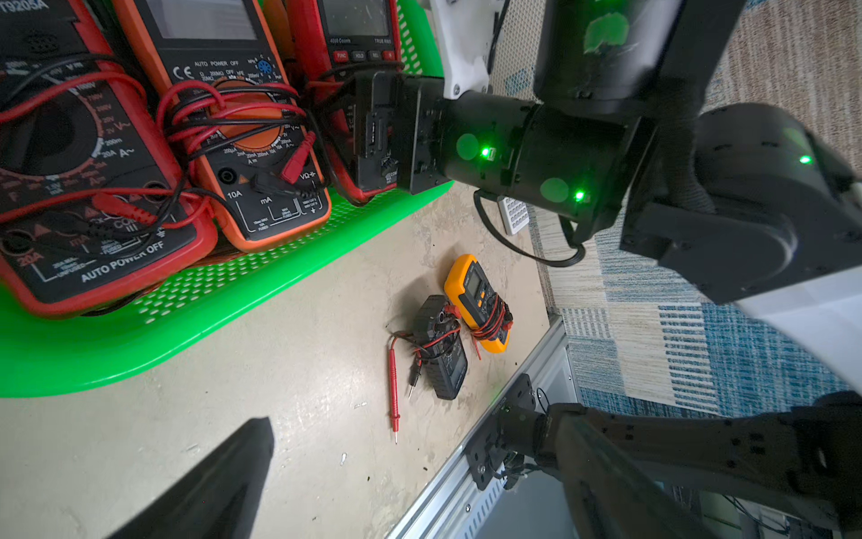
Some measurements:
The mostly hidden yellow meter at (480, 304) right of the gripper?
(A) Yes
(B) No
A

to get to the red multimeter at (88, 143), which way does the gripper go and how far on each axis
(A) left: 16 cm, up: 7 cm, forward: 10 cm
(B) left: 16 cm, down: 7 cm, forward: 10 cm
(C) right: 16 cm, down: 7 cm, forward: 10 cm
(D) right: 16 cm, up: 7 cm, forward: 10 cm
A

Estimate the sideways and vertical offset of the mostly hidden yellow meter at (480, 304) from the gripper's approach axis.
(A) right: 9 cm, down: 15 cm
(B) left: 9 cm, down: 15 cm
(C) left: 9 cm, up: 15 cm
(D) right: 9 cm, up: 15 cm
A

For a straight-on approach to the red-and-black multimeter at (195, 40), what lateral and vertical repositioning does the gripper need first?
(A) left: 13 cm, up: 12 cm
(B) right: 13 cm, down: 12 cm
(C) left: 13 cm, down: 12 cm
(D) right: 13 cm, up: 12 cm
A

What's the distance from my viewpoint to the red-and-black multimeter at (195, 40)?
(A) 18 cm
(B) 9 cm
A

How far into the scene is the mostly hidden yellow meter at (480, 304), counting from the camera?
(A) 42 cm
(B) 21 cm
A

